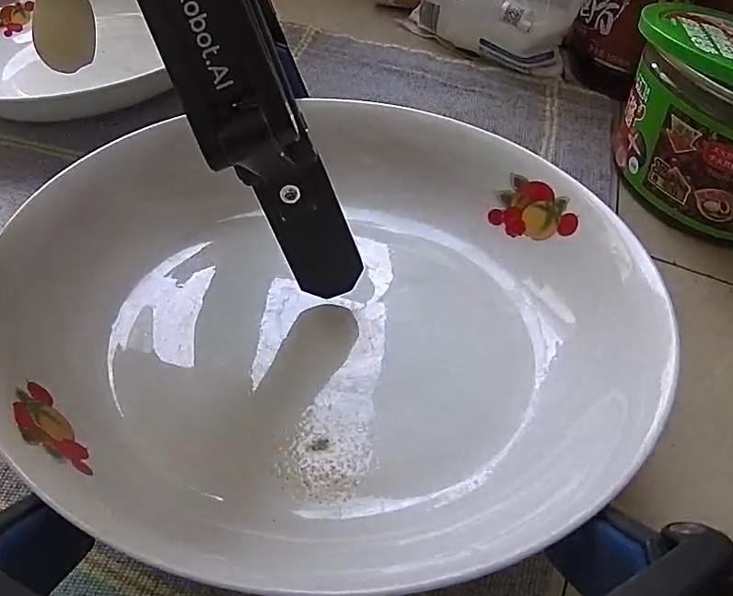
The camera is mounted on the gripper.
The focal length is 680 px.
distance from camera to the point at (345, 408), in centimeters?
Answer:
about 15.8 cm
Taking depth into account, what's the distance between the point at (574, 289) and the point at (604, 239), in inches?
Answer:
about 0.6 in
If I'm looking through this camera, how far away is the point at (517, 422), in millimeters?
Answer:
about 153 mm
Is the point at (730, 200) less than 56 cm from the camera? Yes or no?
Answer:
yes
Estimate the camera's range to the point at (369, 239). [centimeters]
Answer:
about 20.2 cm
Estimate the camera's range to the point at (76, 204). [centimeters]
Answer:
about 16.7 cm
